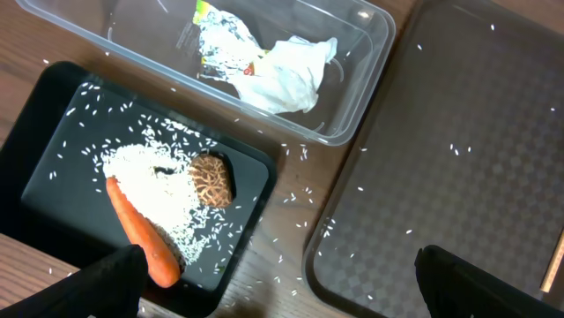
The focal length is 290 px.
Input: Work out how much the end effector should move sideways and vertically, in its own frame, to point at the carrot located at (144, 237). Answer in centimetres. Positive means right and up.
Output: (-15.3, -14.1)
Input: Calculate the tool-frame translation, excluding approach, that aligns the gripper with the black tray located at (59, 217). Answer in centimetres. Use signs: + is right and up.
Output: (-26.2, -13.4)
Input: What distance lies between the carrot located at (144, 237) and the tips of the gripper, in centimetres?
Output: 26.9
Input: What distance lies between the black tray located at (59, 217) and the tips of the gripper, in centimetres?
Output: 35.3
